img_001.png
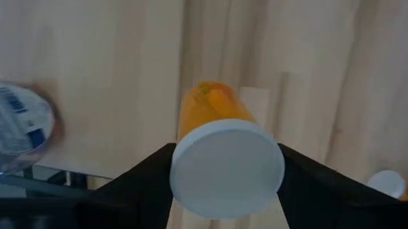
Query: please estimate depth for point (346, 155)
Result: 33.1 cm.
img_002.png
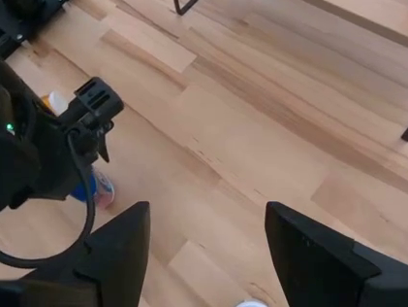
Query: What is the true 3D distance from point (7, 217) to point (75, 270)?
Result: 48.3 cm.
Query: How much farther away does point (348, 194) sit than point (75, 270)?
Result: 34.8 cm.
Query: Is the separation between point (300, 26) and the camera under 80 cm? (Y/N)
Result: Y.
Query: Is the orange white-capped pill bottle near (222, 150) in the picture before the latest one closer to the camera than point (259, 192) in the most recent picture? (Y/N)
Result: Y.
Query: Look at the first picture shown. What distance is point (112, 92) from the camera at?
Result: 20.8 cm.
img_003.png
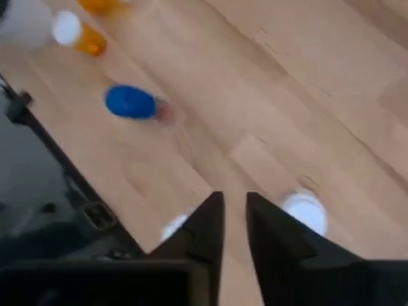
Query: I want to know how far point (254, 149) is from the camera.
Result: 37.9 cm.
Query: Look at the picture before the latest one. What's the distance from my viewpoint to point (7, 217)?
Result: 45.1 cm.
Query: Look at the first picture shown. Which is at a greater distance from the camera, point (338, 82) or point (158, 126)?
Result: Point (338, 82).
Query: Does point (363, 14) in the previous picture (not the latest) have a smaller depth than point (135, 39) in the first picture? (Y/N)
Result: N.
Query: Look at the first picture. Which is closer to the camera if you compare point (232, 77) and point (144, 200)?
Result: Point (144, 200).
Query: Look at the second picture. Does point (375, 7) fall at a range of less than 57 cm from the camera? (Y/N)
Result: Y.
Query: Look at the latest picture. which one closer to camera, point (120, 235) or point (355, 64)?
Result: Point (355, 64).
